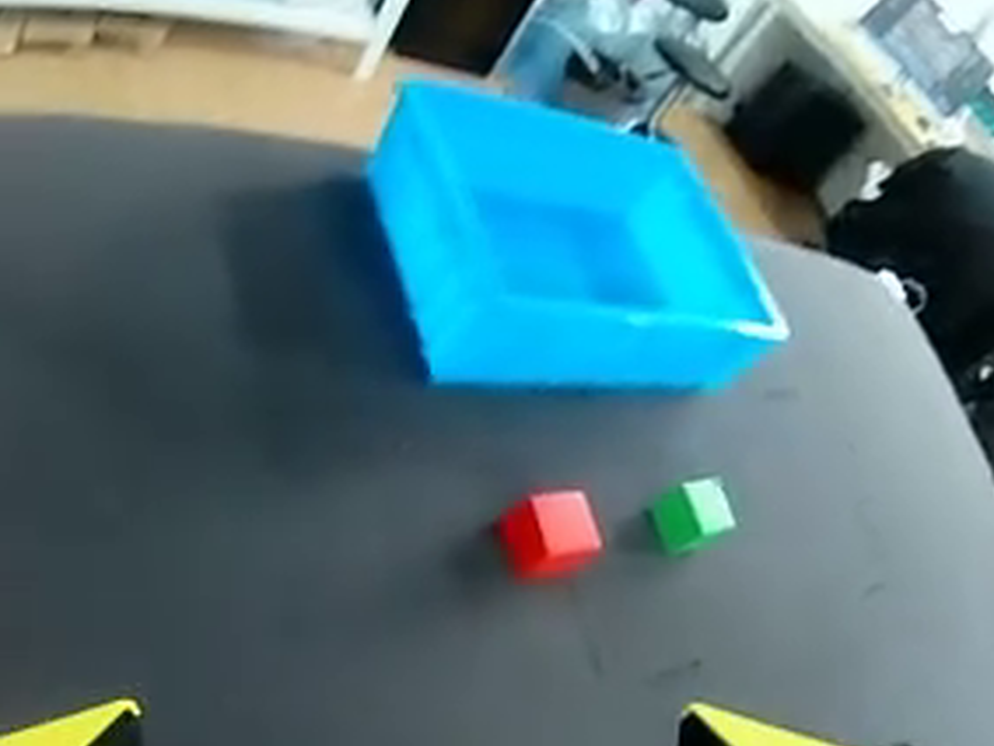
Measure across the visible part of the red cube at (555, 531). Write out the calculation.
Physical size ≈ 4.3 cm
Endpoints: (504, 548), (594, 519)
Apparent size = √((594 − 504)² + (548 − 519)²) = 95 px
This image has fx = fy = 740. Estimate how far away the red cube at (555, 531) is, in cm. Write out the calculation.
Distance from the camera = focal length × physical size ÷ apparent size = 740 × 4.3 ÷ 95 = 33.5 cm
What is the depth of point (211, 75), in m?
1.540
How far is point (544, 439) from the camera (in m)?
0.375
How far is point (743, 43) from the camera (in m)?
2.289
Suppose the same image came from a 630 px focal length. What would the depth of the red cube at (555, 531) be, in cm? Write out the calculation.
Distance from the camera = focal length × physical size ÷ apparent size = 630 × 4.3 ÷ 95 = 28.5 cm
